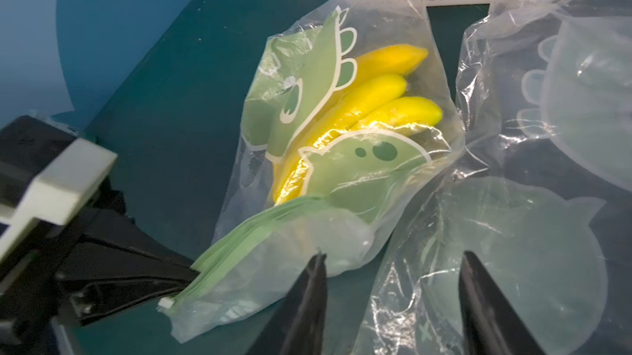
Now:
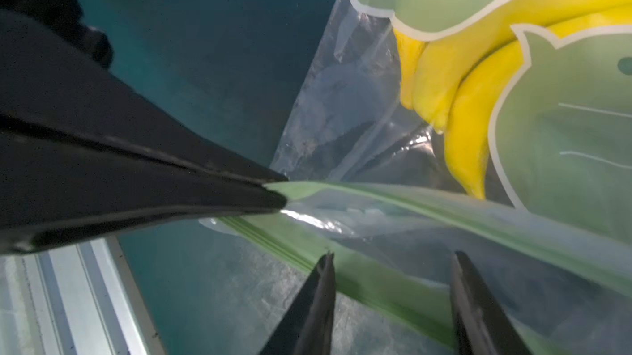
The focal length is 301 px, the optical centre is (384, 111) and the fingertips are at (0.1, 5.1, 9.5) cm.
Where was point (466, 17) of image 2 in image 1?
[286, 145]
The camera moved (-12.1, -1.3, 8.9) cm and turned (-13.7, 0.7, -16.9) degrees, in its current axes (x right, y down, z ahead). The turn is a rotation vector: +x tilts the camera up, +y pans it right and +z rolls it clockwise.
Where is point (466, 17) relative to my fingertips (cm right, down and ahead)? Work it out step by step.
Same point in image 1: (286, 145)
Lens distortion: small
With the camera's turn undone = (286, 145) rotated by (13.7, -0.7, 16.9) degrees = (286, 43)
Parallax in x = 286 - 466 = -180 px
Pixels from centre = 286 - 384 = -98 px
Depth = (focal length * move right - pixels from centre * move ahead) / parallax = (301 * (-12.1) - (-98) * 8.9) / (-180) = (-3642.1 - (-872.2)) / (-180) = -2769.9 / (-180) = 15.4 cm
Right of the camera ~ 4.2 cm
Down from the camera ~ -4.5 cm
Offset = (right, down, depth) - fingertips = (4.2, -4.5, 15.4) - (0.1, 5.1, 9.5) = (4.1, -9.6, 5.9) cm
Between the fingers? no
